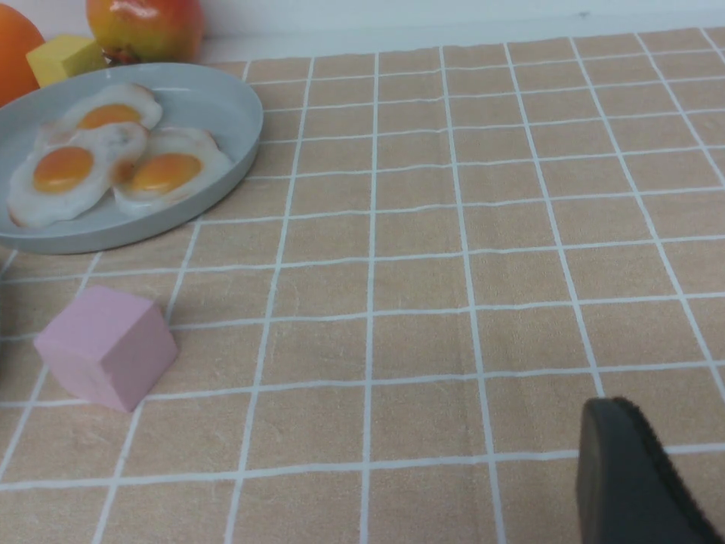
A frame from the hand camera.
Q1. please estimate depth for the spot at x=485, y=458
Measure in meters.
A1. I'd estimate 0.249 m.

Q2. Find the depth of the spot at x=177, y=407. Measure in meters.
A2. Approximately 0.286 m.

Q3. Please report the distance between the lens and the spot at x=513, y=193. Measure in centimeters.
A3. Around 36.8 cm.

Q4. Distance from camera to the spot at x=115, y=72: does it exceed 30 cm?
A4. Yes

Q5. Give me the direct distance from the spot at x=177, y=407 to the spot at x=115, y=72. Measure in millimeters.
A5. Close to 285 mm.

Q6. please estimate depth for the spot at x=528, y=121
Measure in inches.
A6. It's about 16.5 in away.

